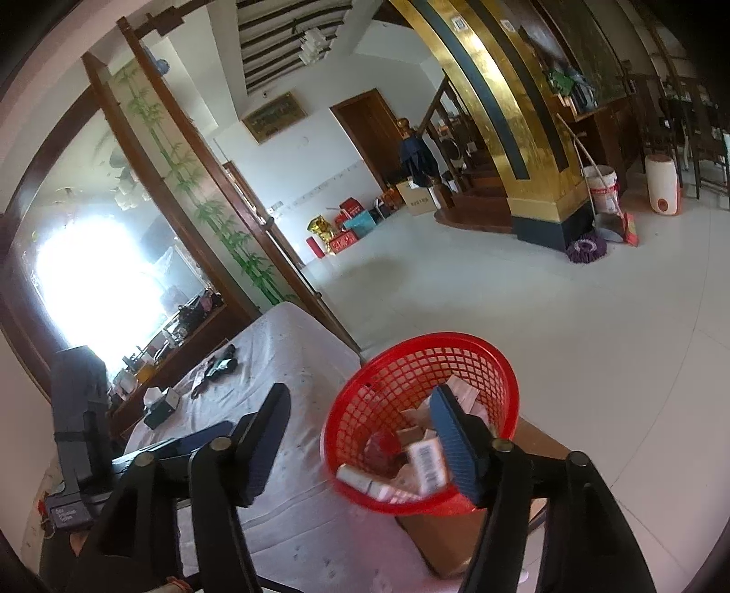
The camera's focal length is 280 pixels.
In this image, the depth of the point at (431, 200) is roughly 124.3 in.
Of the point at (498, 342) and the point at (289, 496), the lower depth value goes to the point at (289, 496).
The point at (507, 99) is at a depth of 40.4 in.
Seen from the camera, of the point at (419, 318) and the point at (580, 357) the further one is the point at (419, 318).
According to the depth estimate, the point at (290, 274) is 43.9 in from the camera.
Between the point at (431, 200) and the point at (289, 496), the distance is 136.4 in.
